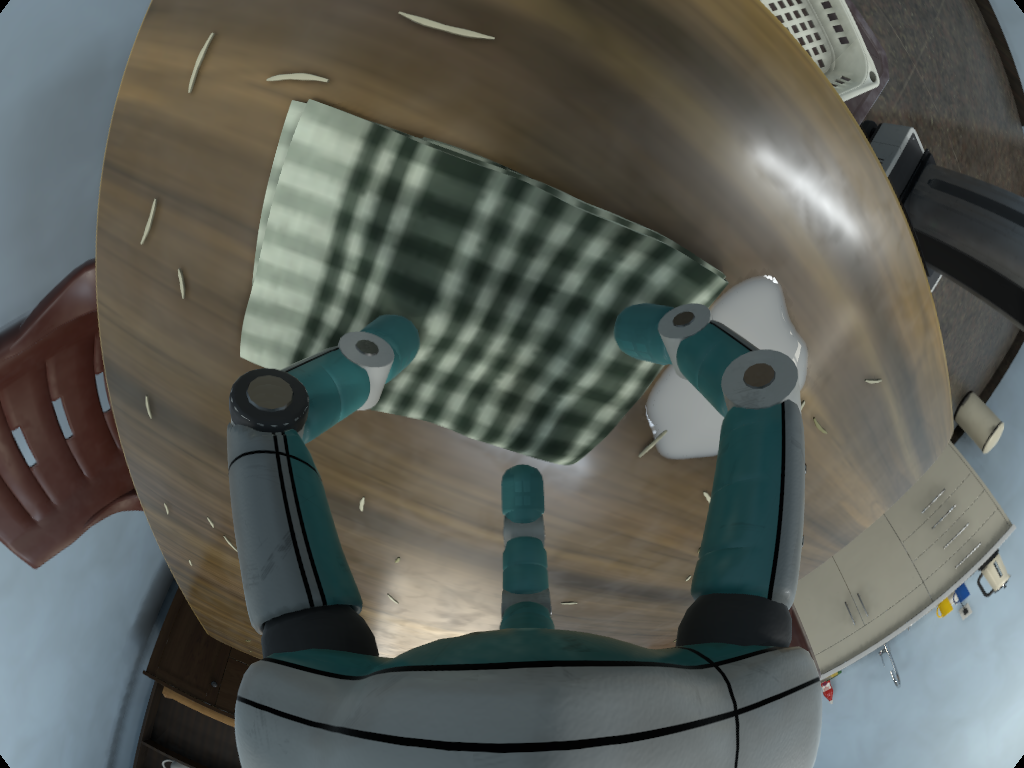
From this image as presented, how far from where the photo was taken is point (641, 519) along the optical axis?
0.238m

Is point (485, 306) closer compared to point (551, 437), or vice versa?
point (485, 306)

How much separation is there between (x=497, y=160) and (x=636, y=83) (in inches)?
2.33

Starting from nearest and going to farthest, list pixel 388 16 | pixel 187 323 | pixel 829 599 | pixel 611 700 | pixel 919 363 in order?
pixel 611 700 → pixel 388 16 → pixel 187 323 → pixel 919 363 → pixel 829 599

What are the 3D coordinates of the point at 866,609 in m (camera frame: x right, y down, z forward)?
(2.039, 1.297, 1.222)

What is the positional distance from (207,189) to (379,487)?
18.6 centimetres

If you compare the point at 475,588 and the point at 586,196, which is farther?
the point at 475,588

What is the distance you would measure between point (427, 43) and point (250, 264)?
116mm

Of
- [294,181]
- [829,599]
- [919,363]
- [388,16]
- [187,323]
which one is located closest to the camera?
[388,16]

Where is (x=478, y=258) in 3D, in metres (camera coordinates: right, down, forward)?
(-0.012, -0.046, 0.135)

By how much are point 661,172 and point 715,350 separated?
0.266 ft

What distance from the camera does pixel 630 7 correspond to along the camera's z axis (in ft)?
0.270

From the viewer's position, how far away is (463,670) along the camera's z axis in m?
0.024

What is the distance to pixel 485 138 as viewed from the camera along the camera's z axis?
114mm

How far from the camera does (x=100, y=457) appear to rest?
386mm

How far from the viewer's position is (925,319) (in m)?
0.147

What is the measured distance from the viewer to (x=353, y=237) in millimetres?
129

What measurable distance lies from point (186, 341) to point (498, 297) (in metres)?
0.173

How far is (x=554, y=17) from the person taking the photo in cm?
8.7

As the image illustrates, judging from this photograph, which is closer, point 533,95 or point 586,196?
point 533,95

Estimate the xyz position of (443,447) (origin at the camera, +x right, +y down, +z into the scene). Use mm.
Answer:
(-36, 33, 195)

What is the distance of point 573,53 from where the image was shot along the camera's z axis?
0.312 feet

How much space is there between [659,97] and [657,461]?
18.1cm
